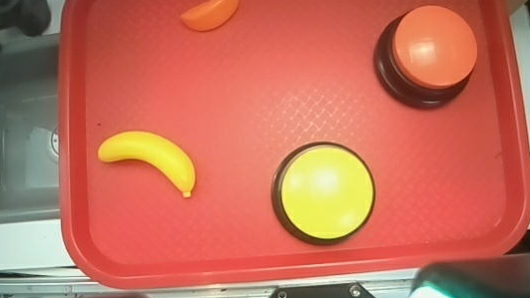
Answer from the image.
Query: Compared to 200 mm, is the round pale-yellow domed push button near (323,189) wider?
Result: No
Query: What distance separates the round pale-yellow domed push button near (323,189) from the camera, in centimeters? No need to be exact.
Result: The camera is 26 cm from the round pale-yellow domed push button near (323,189).
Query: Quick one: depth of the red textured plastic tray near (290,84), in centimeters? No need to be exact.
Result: The red textured plastic tray near (290,84) sits about 30 cm away.
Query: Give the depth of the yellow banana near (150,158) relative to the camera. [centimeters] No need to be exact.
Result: Around 27 cm.
